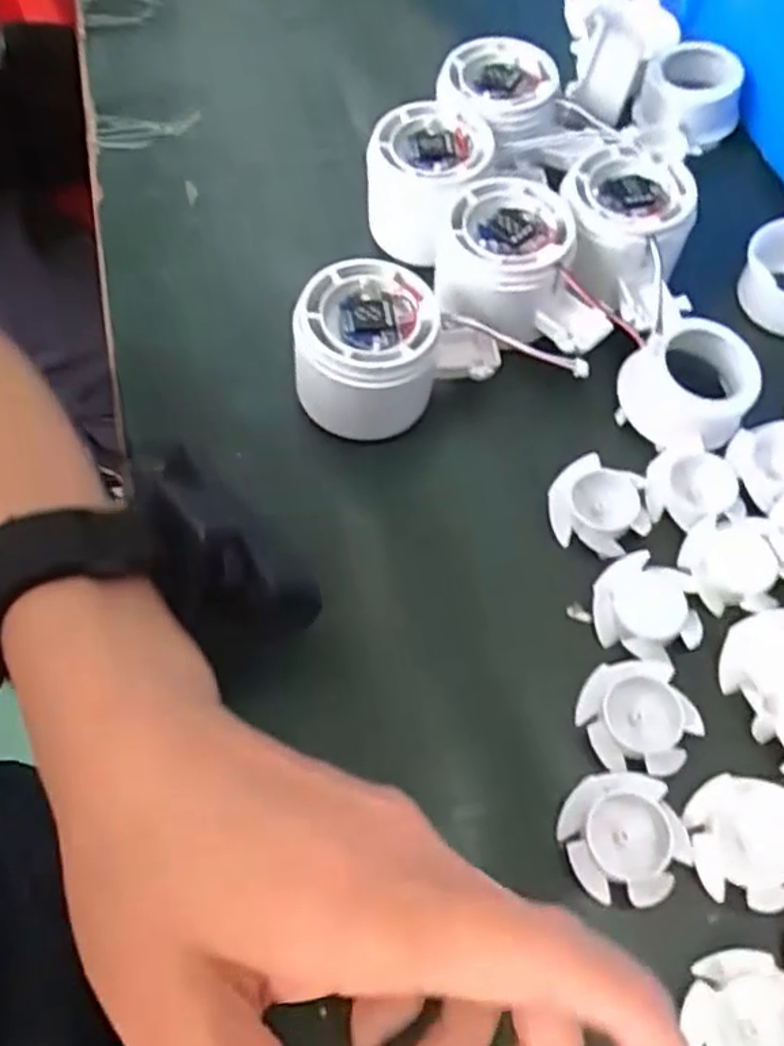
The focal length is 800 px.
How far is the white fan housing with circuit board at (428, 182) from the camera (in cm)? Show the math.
Opposite edges: (430, 100), (430, 268)
Real size ~ 7.8 cm
Apparent size = 268 - 100 = 168 px
Depth = focal length * real size / apparent size = 800 * 7.8 / 168 = 37.1 cm
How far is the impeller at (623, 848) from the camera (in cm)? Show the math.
Opposite edges: (636, 772), (636, 908)
Real size ~ 4.5 cm
Apparent size = 908 - 772 = 136 px
Depth = focal length * real size / apparent size = 800 * 4.5 / 136 = 26.5 cm
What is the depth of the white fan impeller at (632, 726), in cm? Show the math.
Opposite edges: (574, 722), (703, 722)
Real size ~ 4.6 cm
Apparent size = 703 - 574 = 129 px
Depth = focal length * real size / apparent size = 800 * 4.6 / 129 = 28.5 cm
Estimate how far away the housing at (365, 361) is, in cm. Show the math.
Opposite edges: (365, 258), (365, 442)
Real size ~ 7.5 cm
Apparent size = 442 - 258 = 184 px
Depth = focal length * real size / apparent size = 800 * 7.5 / 184 = 32.6 cm
